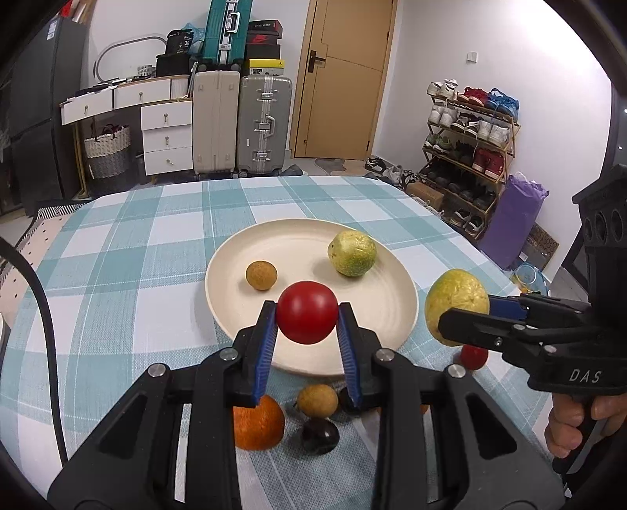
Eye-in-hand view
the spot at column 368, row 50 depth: 185 centimetres
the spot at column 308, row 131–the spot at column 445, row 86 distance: 141 centimetres
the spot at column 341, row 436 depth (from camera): 14 centimetres
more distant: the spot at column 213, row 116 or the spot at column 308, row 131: the spot at column 308, row 131
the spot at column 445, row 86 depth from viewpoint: 135 centimetres
